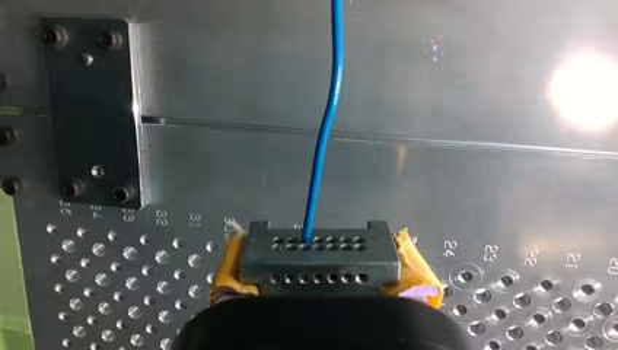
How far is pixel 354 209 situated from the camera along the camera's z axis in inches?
9.11

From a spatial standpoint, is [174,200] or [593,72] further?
[174,200]

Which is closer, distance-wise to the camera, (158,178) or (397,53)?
(397,53)

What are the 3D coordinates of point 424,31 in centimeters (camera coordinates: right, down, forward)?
(5.2, -7.1, 20.1)

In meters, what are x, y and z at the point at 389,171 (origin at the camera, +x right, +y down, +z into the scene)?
(0.040, -0.008, 0.223)

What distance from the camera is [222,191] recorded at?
0.240 metres

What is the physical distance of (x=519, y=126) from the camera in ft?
0.678

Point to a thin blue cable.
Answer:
[328,110]

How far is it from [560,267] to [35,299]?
0.310 meters

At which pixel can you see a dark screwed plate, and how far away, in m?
(91, 110), 0.234 m

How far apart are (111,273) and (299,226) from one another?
0.122 metres

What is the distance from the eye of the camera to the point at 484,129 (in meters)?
0.210

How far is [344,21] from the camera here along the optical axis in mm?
205

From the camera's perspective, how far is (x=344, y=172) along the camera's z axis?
0.226 metres

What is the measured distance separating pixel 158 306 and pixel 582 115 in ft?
0.822

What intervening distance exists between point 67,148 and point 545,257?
260 millimetres

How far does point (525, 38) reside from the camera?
196 mm

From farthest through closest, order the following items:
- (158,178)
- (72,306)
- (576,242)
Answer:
(72,306) → (158,178) → (576,242)

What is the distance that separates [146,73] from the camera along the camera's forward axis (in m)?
0.227
